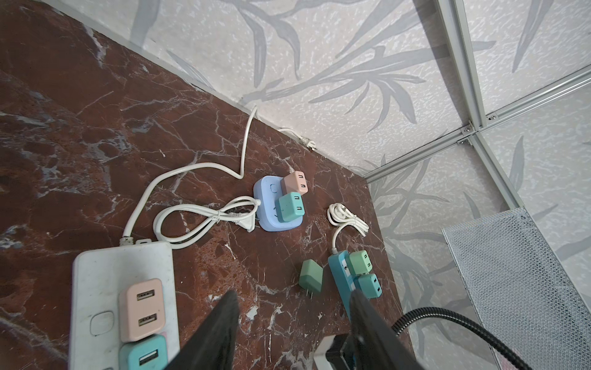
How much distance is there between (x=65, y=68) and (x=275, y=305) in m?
0.420

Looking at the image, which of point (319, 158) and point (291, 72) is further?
point (319, 158)

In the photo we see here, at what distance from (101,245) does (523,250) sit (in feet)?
2.639

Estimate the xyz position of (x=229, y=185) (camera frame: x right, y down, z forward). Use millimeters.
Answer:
(-115, 2, 365)

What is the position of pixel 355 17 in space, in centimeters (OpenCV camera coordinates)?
(10.9, -27.7, 37.0)

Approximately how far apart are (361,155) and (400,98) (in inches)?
9.64

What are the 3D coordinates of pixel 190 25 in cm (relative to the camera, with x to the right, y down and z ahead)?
(-17.4, -24.8, 34.6)

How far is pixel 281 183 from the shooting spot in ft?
1.347

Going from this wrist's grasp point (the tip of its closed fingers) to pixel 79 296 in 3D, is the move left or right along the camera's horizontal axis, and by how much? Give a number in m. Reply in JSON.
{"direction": "left", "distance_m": 0.185}

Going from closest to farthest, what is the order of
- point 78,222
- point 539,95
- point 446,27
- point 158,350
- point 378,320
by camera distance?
point 378,320 < point 158,350 < point 78,222 < point 446,27 < point 539,95

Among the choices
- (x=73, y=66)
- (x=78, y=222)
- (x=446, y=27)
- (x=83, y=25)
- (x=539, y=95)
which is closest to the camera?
(x=78, y=222)

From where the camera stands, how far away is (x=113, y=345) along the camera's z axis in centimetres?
18.3

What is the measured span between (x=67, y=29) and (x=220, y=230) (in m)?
0.324

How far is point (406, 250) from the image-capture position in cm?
73.7

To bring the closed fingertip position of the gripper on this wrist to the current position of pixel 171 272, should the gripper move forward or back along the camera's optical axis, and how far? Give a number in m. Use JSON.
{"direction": "forward", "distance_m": 0.139}

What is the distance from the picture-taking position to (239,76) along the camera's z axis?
1.427 feet

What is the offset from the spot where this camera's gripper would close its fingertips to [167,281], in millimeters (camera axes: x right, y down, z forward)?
(-138, 48, 133)

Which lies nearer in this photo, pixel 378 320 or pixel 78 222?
pixel 378 320

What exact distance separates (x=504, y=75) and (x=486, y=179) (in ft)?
0.890

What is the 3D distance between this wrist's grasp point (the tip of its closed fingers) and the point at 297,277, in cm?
32.6

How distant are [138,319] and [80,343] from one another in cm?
5.4

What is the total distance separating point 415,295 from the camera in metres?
0.690

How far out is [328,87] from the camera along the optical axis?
19.35 inches

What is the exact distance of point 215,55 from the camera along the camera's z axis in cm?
39.3

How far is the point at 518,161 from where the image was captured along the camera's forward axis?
0.587 meters

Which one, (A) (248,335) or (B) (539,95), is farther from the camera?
(B) (539,95)

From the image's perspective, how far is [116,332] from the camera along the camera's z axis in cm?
18.7
